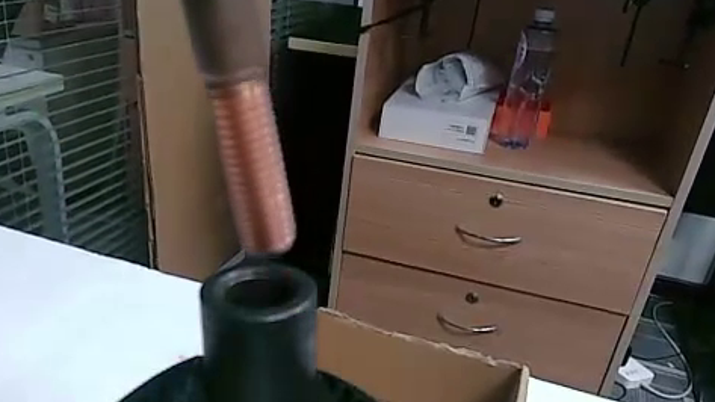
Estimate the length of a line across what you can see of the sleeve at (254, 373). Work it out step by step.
True span ≈ 2.0 cm
Edge pixels: (207, 373), (315, 373)
Apparent span = 315 - 207 = 108 px
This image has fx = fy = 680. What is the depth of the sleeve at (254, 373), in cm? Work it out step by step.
Depth = focal length * true span / apparent span = 680 * 2.0 / 108 = 12.6 cm
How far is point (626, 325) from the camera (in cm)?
114.9
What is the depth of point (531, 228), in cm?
112.7
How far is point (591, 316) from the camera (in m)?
1.162
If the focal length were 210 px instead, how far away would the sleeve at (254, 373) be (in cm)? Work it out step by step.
Depth = focal length * true span / apparent span = 210 * 2.0 / 108 = 3.9 cm
